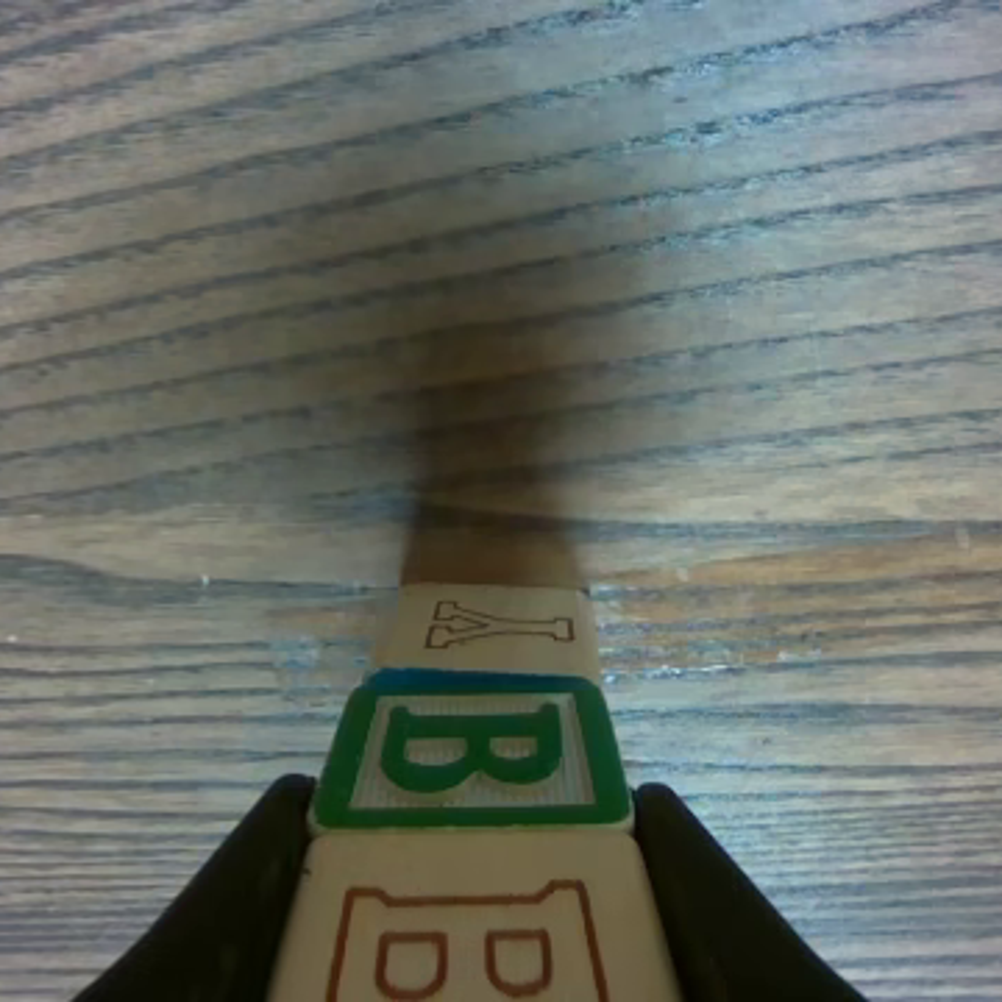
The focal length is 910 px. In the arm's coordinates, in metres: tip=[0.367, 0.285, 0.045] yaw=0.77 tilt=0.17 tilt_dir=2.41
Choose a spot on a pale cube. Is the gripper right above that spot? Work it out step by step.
Pale cube: pixel (485, 942)
Where the gripper would land: (505, 638)
Error right in the image ~ -0.001 m
Error up in the image ~ 0.006 m (measured parallel to the ground, though from here the point appears below the landing spot)
Image right, in the arm's axes = (cos(yaw), sin(yaw)) = (cos(0.77), sin(0.77)) = (0.718, 0.696)
Image up, in the arm's axes = (-sin(yaw), cos(yaw)) = (-0.696, 0.718)
Move = error right * image right + error up * image up = -0.001 * (0.718, 0.696) + 0.006 * (-0.696, 0.718) = (-0.005, 0.004) m
Goal = tip + move = (0.367, 0.285) + (-0.005, 0.004) = (0.362, 0.289) m
Length of the move = sqrt((-0.005)**2 + 0.004**2) = 0.006 m
Lined up (within 0.02 m)? 0.006 < 0.02, so yes
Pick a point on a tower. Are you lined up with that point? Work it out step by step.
Tower: pixel (466, 758)
Where the gripper would land: (505, 638)
Error right in the image ~ -0.004 m
Error up in the image ~ 0.009 m (measured parallel to the ground, though from here the point appears below the landing spot)
Image right, in the arm's axes = (cos(yaw), sin(yaw)) = (cos(0.77), sin(0.77)) = (0.718, 0.696)
Image up, in the arm's axes = (-sin(yaw), cos(yaw)) = (-0.696, 0.718)
Move = error right * image right + error up * image up = -0.004 * (0.718, 0.696) + 0.009 * (-0.696, 0.718) = (-0.009, 0.004) m
Goal = tip + move = (0.367, 0.285) + (-0.009, 0.004) = (0.358, 0.289) m
Length of the move = sqrt((-0.009)**2 + 0.004**2) = 0.010 m
Lined up (within 0.02 m)? 0.010 < 0.02, so yes
